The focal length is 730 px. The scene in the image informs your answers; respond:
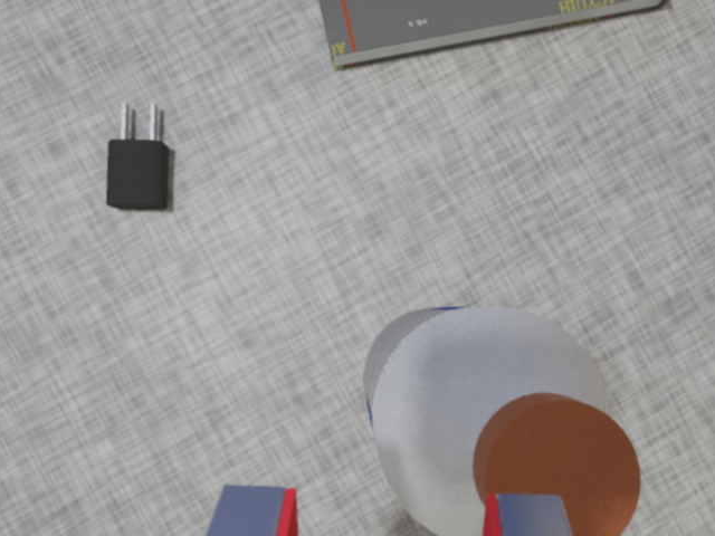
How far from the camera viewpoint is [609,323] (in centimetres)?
34.4

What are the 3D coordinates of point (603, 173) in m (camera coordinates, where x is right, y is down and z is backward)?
(0.120, -0.046, -0.348)

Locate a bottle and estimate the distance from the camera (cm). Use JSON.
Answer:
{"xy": [517, 441], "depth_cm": 13.5}

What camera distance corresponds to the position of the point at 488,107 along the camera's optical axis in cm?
34.9

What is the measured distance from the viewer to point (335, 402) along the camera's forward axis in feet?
1.114

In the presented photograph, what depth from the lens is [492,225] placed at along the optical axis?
34.5 cm

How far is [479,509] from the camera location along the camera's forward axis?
163 mm

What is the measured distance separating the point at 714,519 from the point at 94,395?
29.8 cm

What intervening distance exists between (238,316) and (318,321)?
3.7 centimetres

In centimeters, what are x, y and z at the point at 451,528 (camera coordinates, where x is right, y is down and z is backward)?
(2.4, 6.7, -18.4)

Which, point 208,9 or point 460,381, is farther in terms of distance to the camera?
point 208,9

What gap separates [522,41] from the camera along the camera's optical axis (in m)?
0.351

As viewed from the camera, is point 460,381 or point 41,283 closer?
point 460,381

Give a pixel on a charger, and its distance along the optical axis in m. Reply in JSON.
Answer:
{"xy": [137, 169], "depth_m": 0.327}

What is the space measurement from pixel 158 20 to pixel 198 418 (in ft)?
0.615

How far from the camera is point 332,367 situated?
34.1 centimetres

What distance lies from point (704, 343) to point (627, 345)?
39mm

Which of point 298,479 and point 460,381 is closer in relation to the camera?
point 460,381

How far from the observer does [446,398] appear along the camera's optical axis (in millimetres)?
171
